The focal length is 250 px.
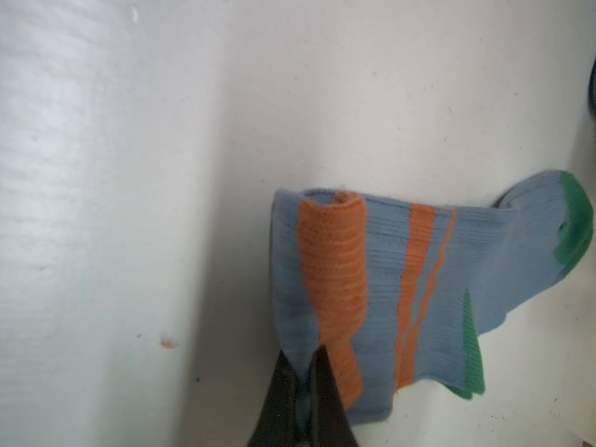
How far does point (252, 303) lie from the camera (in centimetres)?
9.5

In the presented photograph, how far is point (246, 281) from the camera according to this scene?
0.302 ft

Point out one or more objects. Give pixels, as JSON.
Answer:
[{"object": "orange cuff", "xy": [333, 262]}]

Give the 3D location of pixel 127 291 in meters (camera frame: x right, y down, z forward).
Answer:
(-0.050, 0.019, 0.075)

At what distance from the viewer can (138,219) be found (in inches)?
2.86

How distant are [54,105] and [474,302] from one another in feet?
0.667

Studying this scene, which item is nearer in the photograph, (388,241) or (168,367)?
(168,367)

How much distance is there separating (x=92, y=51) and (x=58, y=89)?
1.2cm

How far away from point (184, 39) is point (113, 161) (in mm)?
37

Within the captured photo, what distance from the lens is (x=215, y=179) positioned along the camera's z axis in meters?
0.080

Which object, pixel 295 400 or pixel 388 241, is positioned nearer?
pixel 295 400

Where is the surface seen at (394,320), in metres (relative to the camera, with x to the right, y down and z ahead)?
(0.045, 0.043, 0.118)

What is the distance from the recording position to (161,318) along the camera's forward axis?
81 millimetres

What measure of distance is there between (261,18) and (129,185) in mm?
62

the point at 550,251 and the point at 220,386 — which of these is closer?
the point at 220,386

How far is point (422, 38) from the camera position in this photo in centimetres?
10.8

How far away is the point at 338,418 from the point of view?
64 mm

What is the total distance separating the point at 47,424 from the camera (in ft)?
0.237
